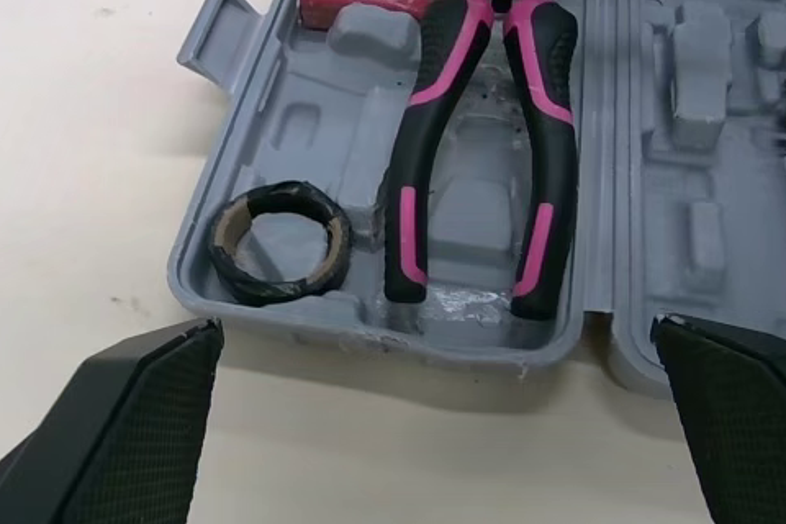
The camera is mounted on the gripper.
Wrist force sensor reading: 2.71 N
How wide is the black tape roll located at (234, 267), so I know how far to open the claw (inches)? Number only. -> 1.7
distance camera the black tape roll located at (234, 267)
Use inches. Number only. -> 7.7
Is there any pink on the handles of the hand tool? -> Yes, the black handles have pink parts.
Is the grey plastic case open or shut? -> Open
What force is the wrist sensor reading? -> The wrist force sensor reads 2.71 N.
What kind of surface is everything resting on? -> A pale, cream-coloured flat surface
